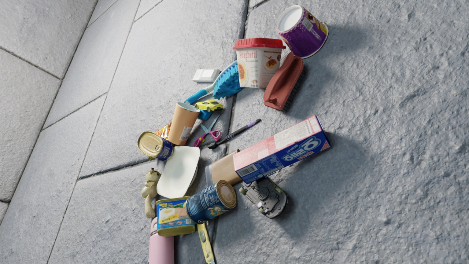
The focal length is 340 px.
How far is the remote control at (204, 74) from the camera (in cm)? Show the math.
Edge pixels: (193, 75), (218, 75)
Physical size parallel to the image plane: about 8.4 cm
Apparent size = 218 - 193 = 25 px
Distance from the camera = focal length * physical size / apparent size = 340 * 8.4 / 25 = 114.2 cm
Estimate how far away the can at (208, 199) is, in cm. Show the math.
Edge pixels: (187, 215), (235, 190)
Physical size parallel to the image plane: about 13.1 cm
Apparent size = sqrt((235 - 187)^2 + (215 - 190)^2) = 54 px
Distance from the camera = focal length * physical size / apparent size = 340 * 13.1 / 54 = 82.5 cm
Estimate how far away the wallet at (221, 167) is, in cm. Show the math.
Edge pixels: (234, 150), (234, 184)
Physical size parallel to the image plane: about 8.8 cm
Apparent size = 184 - 150 = 34 px
Distance from the camera = focal length * physical size / apparent size = 340 * 8.8 / 34 = 88.0 cm
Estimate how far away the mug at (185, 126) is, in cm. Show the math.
Edge pixels: (188, 104), (176, 145)
Physical size parallel to the image plane: about 13.5 cm
Apparent size = sqrt((188 - 176)^2 + (145 - 104)^2) = 43 px
Distance from the camera = focal length * physical size / apparent size = 340 * 13.5 / 43 = 106.7 cm
